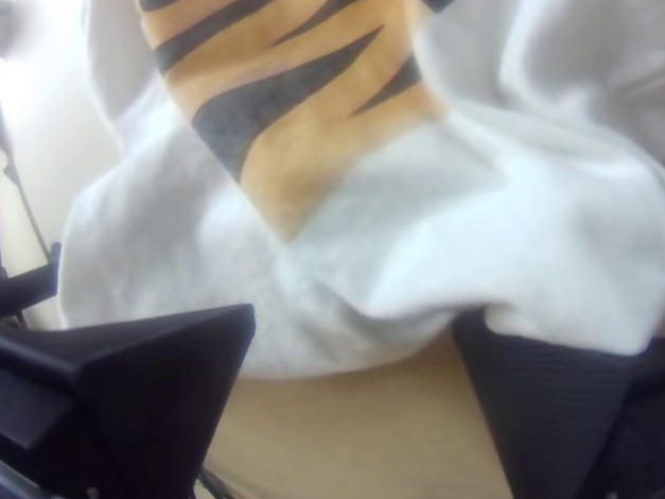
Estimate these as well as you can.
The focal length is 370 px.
Which one is more in the foreground, the spot at pixel (657, 114) or the spot at pixel (89, 183)? Answer: spot at pixel (657, 114)
Which is at a greater distance from the camera, the spot at pixel (241, 400) or the spot at pixel (599, 48)? Answer: spot at pixel (241, 400)
Find the distance between the spot at pixel (241, 400) and the spot at pixel (89, 183). Report lengths in metres. Number only. Answer: 0.163
